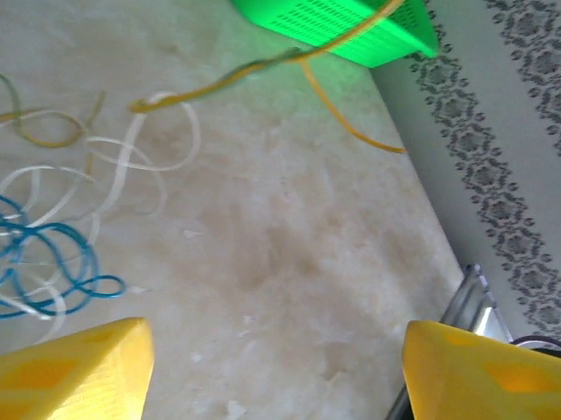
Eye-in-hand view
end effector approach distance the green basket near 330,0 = 34.4 centimeters
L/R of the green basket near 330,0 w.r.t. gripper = right
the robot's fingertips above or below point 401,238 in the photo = below
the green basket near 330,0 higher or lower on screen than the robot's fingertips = higher
